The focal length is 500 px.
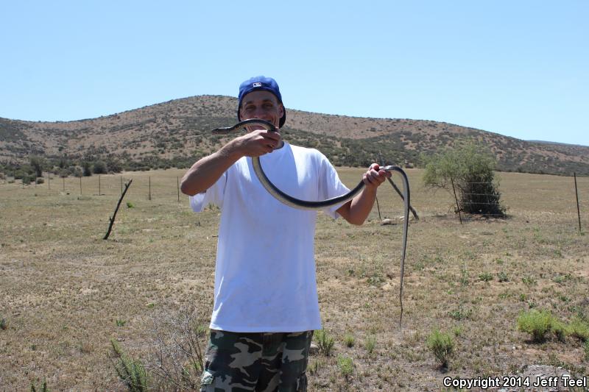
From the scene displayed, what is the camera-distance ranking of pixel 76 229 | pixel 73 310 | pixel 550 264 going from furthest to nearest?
1. pixel 76 229
2. pixel 550 264
3. pixel 73 310

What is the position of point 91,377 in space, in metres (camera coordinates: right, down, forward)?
(-2.22, 1.99, 5.46)

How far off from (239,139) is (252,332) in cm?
94

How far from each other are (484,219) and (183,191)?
62.6 ft

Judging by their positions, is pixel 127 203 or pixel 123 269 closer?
pixel 123 269

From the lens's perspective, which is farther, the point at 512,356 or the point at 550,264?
the point at 550,264

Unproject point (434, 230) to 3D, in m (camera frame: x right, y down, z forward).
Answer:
(4.81, 1.19, 17.12)

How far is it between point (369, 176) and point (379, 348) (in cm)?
401

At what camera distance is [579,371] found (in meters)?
4.97

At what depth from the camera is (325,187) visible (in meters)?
2.86

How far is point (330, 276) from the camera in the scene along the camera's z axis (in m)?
10.4

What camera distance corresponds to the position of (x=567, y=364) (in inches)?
206

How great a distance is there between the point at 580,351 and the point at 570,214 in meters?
18.0

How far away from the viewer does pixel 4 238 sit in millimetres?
15789

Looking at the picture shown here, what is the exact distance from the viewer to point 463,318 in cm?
722

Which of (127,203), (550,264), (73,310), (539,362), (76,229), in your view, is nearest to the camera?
(539,362)

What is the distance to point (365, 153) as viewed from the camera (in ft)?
206

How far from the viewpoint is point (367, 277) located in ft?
33.5

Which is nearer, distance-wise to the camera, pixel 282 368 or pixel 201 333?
pixel 282 368

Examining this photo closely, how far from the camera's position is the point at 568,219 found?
19.4 metres

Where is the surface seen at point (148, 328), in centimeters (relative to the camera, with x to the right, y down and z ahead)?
(-209, 190, 714)

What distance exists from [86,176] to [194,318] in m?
46.7

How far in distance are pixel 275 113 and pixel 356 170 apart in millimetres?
46661
